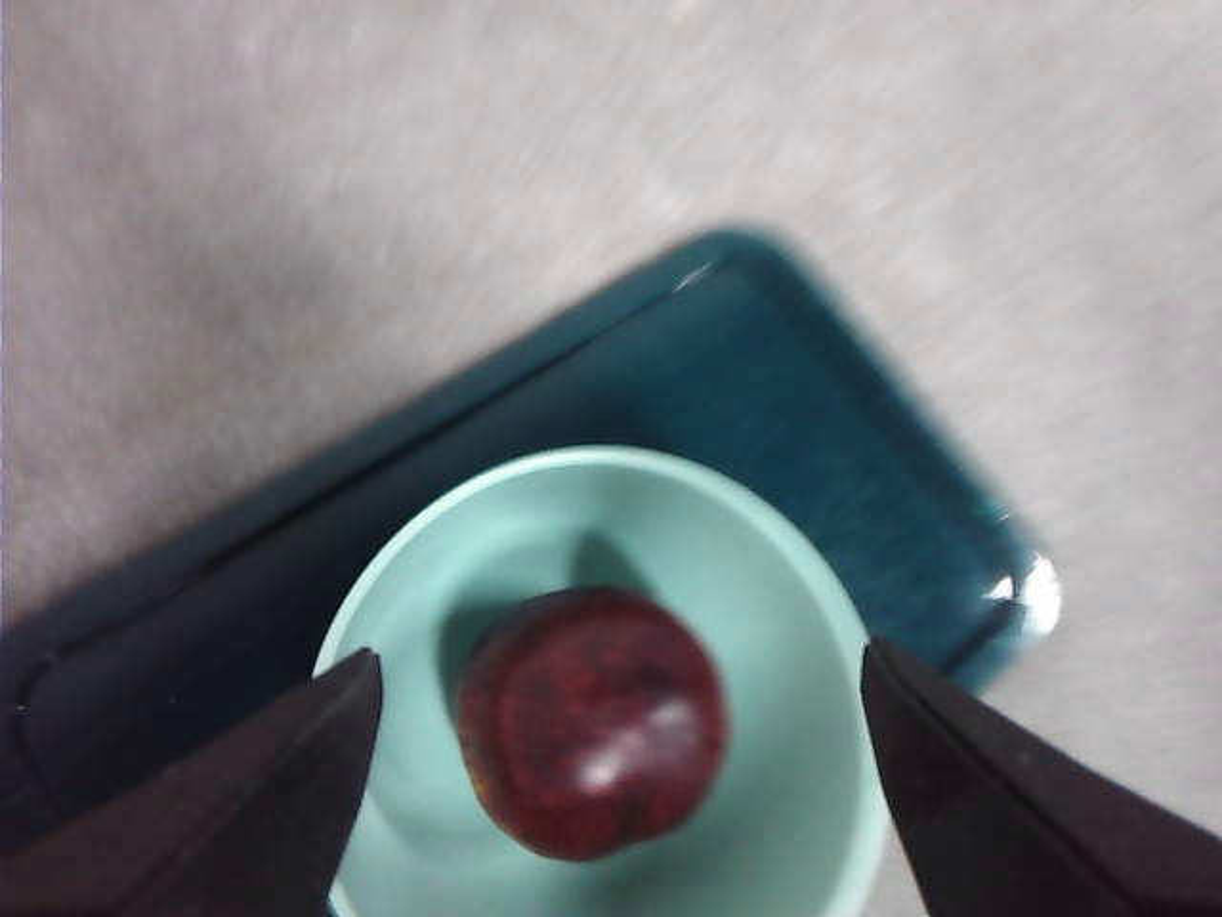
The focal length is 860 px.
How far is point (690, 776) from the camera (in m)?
0.198
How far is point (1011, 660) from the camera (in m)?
0.268
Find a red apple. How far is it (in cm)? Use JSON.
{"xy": [592, 707], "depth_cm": 19.3}
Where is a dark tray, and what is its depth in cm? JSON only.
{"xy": [711, 358], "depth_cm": 27.7}
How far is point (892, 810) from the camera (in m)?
0.111
